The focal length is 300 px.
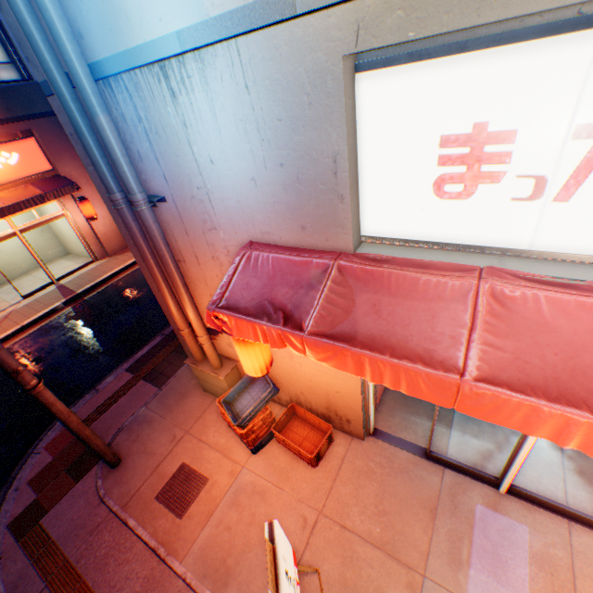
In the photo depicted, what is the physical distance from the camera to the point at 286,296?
3.18 metres

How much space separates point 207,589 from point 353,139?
18.9 feet

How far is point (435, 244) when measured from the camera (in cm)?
282

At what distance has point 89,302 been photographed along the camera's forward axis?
11.3 meters

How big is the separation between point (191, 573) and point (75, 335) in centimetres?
837

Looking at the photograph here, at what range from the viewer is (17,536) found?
492 centimetres

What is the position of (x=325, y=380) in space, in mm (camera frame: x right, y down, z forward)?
(467, 1342, 4746)

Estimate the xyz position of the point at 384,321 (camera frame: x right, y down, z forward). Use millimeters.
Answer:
(783, 225, 2623)

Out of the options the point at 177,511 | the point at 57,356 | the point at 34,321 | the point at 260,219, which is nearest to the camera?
the point at 260,219

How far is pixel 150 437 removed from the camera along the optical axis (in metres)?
6.00

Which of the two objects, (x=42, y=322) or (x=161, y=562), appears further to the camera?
(x=42, y=322)

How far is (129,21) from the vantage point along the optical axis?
9.27ft

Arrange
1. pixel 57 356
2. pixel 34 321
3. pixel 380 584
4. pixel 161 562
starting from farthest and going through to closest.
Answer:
pixel 34 321 > pixel 57 356 > pixel 161 562 > pixel 380 584

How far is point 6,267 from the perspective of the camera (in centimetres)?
1345

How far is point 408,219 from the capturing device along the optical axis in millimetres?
2812

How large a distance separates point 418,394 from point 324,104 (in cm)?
244

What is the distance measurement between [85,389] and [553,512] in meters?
9.68

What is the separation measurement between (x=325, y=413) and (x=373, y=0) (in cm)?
533

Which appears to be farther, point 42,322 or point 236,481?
point 42,322

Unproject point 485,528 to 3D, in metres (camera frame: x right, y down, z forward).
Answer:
(2.59, 3.17, 4.05)

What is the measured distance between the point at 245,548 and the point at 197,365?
3096 millimetres

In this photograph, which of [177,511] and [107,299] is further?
[107,299]

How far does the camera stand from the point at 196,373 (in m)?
6.34
